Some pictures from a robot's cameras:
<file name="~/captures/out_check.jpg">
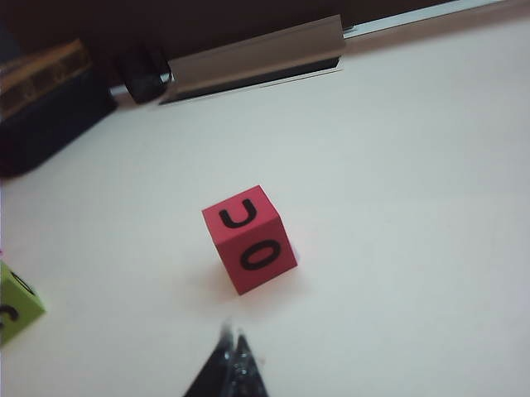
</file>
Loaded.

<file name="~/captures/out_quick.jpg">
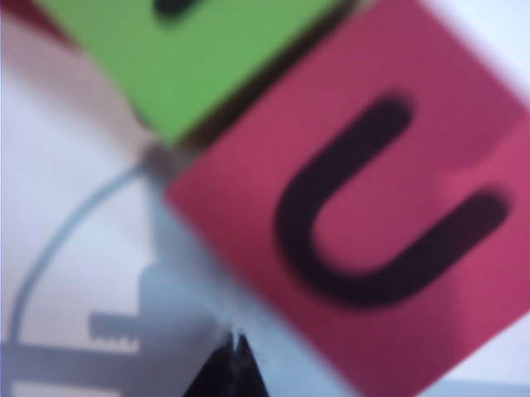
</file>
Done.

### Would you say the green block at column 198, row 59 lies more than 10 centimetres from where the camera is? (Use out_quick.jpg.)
no

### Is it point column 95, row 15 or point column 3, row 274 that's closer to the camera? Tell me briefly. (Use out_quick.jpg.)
point column 95, row 15

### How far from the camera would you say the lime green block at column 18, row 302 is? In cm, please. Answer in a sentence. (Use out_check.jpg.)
I'd say 33.4 centimetres.

